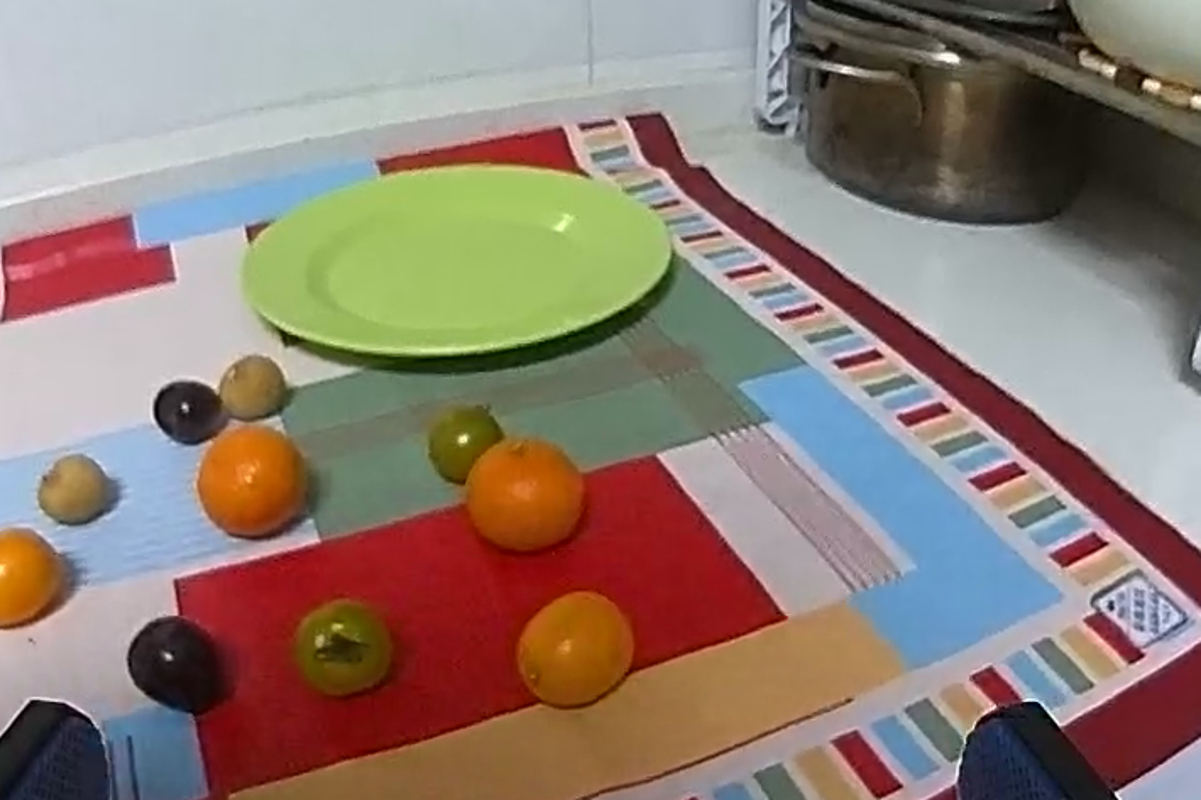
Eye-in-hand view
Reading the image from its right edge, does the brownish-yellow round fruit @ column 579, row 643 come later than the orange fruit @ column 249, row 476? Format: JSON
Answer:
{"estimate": "no"}
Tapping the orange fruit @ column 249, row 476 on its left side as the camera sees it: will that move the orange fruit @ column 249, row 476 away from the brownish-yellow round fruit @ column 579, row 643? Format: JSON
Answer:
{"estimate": "no"}
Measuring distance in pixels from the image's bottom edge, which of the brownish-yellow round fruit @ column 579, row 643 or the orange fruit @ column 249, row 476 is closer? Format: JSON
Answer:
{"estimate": "the brownish-yellow round fruit"}
